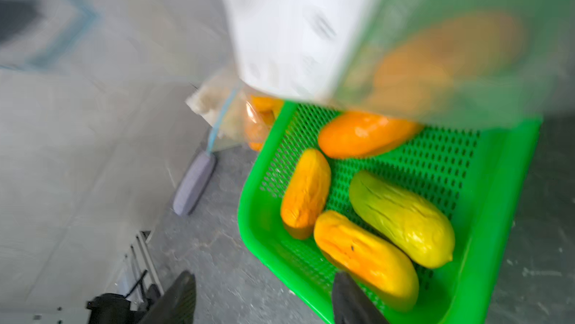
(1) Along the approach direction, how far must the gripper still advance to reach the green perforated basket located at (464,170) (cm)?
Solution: 16.0 cm.
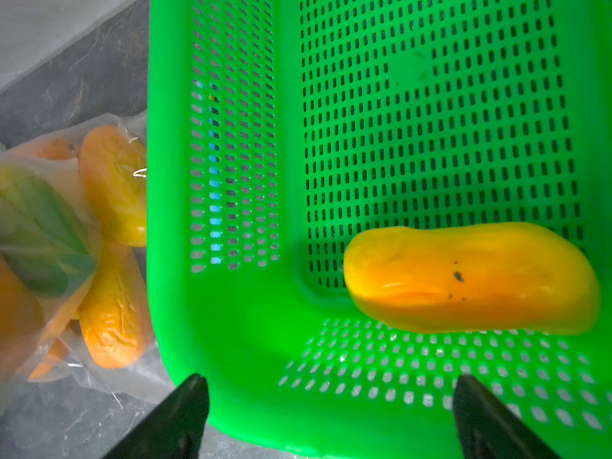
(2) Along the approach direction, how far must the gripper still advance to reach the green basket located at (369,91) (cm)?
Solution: 16.5 cm.
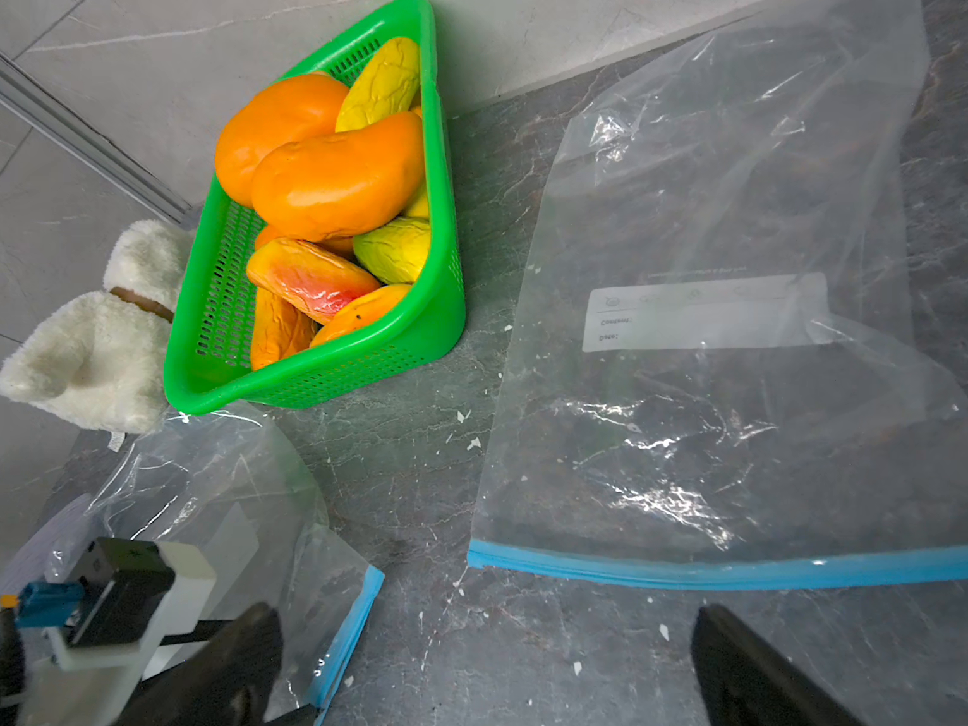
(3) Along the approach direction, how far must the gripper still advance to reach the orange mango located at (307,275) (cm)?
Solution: 29.3 cm.
